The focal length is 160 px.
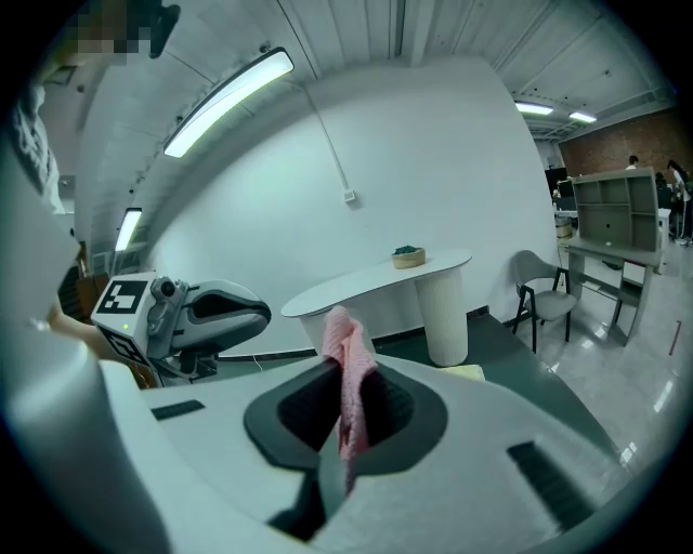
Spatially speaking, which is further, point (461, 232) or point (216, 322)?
point (461, 232)

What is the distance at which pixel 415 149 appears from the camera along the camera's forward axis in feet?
3.408

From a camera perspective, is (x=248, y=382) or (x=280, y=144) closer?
(x=248, y=382)

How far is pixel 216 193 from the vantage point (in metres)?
1.391

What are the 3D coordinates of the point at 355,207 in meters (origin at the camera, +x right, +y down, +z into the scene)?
(0.067, -0.531, 1.233)

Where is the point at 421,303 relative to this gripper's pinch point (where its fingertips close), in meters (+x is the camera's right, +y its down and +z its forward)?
(0.472, 0.131, 0.852)

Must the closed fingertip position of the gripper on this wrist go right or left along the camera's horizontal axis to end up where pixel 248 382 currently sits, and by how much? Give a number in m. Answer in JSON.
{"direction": "left", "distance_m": 0.035}

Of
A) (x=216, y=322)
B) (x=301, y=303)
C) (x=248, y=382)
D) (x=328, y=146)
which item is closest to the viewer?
(x=248, y=382)

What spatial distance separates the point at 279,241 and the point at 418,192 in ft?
4.085

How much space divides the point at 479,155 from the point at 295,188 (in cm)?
158.8

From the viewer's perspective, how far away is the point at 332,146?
1133mm

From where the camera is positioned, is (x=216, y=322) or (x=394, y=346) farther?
(x=394, y=346)

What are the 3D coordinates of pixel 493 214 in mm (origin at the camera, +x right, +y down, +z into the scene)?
(1217, -496, 1046)

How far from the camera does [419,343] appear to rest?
132.5cm

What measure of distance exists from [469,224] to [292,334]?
1.981 meters

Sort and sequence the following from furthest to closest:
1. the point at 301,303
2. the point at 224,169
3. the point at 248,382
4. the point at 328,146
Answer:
the point at 224,169 > the point at 328,146 > the point at 301,303 > the point at 248,382

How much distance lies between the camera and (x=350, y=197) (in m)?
1.191

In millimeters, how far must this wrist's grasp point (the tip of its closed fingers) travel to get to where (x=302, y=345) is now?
1804

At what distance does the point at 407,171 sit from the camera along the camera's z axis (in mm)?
1097

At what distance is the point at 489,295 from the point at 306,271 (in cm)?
170.7

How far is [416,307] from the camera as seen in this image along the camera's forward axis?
1.366 metres

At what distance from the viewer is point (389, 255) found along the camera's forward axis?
128.8 cm

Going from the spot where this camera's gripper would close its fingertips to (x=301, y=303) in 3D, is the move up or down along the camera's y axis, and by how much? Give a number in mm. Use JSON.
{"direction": "down", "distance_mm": 136}

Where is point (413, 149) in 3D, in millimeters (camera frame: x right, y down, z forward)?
(515, -974, 1043)

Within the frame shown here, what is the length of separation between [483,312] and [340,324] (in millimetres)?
1751

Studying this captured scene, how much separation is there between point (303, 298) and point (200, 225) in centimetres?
168.4

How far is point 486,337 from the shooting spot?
1021 millimetres
